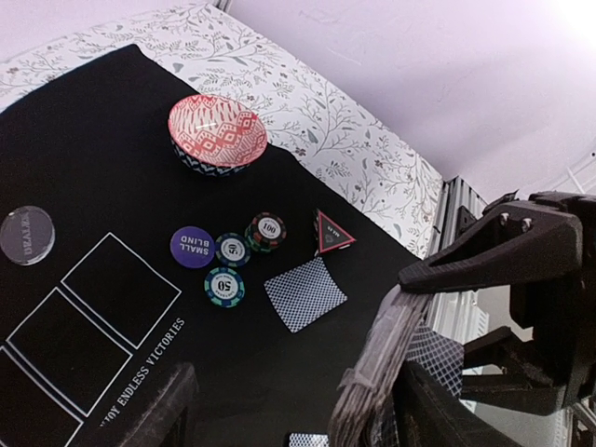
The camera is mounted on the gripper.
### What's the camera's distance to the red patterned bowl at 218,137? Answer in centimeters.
Approximately 39.0 cm.

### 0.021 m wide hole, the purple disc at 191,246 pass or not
No.

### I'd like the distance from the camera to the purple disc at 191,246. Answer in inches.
Approximately 12.1 in.

